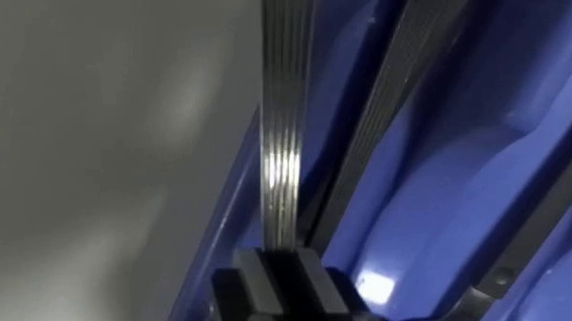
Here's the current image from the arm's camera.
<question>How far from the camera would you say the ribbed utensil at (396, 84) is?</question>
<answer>24.4 centimeters.</answer>
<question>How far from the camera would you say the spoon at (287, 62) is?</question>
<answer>15.9 centimeters.</answer>
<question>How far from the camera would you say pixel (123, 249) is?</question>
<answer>27.6 centimeters.</answer>
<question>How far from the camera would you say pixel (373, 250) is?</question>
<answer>27.3 centimeters.</answer>
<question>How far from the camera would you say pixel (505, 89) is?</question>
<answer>22.0 centimeters.</answer>
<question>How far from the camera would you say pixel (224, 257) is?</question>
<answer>23.1 centimeters.</answer>
